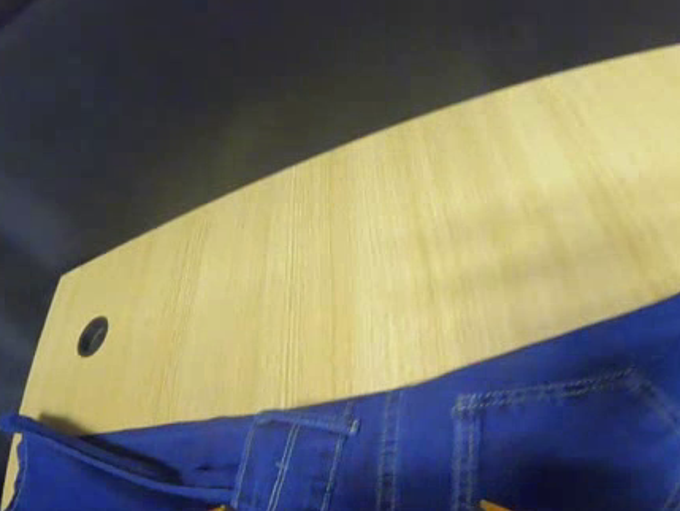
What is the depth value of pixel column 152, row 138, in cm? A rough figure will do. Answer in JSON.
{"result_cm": 45}
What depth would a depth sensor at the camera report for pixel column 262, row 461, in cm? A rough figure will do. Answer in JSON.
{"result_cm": 30}
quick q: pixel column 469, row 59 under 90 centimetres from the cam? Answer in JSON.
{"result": true}
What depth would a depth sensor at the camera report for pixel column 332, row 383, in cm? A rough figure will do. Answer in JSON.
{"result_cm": 34}
